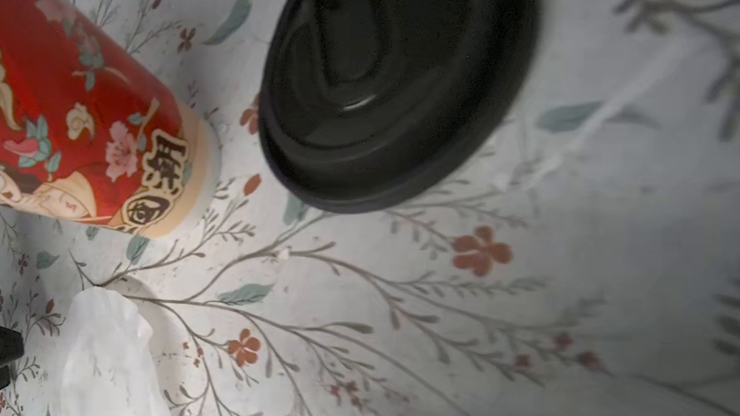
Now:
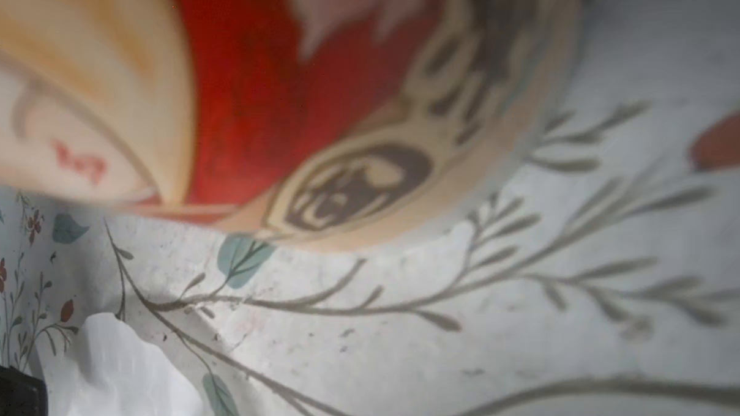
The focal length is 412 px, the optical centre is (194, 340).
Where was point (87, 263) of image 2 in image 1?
[59, 276]
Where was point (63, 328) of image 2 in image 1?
[48, 317]
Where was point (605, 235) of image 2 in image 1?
[233, 215]
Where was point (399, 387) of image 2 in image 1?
[193, 283]
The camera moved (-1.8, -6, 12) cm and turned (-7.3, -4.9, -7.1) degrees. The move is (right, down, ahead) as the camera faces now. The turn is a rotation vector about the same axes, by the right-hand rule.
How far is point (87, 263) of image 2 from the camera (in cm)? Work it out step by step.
Match in image 1: (59, 276)
Lens distortion: small
Without the rotation = (59, 276) rotated by (7.3, 4.9, 7.1) degrees = (106, 209)
Parallax in y = 209 − 263 = -54 px
Pixels from centre = 209 − 340 = -131 px
Depth = (focal length × move down − pixels from centre × move ahead) / parallax = (412 × (-6) − (-131) × 12) / (-54) = (-2472 − (-1572)) / (-54) = -900 / (-54) = 16.7 cm
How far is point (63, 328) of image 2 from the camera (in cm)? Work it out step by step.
Match in image 1: (48, 317)
Lens distortion: small
Without the rotation = (48, 317) rotated by (7.3, 4.9, 7.1) degrees = (91, 249)
Parallax in y = 249 − 328 = -79 px
Pixels from centre = 249 − 340 = -91 px
Depth = (focal length × move down − pixels from centre × move ahead) / parallax = (412 × (-6) − (-91) × 12) / (-79) = (-2472 − (-1092)) / (-79) = -1380 / (-79) = 17.5 cm
